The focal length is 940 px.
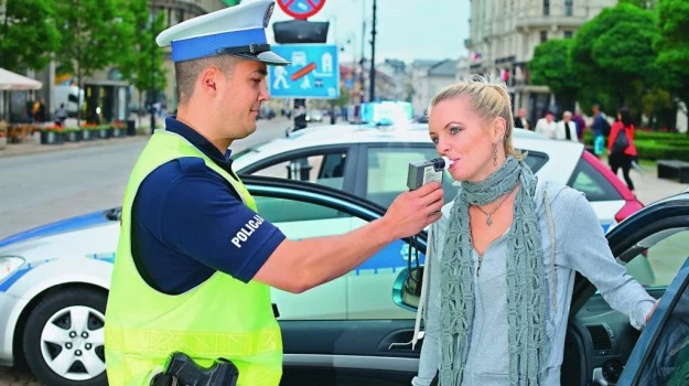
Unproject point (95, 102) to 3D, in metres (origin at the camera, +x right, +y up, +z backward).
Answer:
(-13.98, 5.10, -52.56)

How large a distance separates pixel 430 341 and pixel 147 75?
5442cm

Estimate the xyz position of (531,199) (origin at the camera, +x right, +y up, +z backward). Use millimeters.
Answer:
(501, -16, -2502)

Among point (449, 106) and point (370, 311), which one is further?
point (370, 311)

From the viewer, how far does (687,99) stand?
43.3 metres

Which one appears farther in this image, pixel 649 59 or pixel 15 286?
pixel 649 59

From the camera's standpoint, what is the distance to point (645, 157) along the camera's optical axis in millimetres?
31641

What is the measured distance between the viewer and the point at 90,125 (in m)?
43.1

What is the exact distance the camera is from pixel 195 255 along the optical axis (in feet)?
6.53

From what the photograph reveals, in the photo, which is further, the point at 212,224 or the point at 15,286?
the point at 15,286

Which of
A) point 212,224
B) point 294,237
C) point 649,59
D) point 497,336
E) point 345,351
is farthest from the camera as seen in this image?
point 649,59

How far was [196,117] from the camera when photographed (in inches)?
86.6

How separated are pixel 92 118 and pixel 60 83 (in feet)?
62.5

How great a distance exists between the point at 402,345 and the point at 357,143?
2133 millimetres

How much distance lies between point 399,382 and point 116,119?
55.1 meters

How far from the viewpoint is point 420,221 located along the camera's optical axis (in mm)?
2123

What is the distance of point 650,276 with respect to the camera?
15.2 feet

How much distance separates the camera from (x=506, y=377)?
8.04 ft

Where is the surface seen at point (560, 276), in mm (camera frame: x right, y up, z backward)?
(587, -226, -2543)

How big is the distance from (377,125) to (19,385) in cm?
300

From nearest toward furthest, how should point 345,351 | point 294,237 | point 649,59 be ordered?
point 345,351, point 294,237, point 649,59

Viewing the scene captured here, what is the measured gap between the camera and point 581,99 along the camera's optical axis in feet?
230

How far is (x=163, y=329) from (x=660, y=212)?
1319 mm
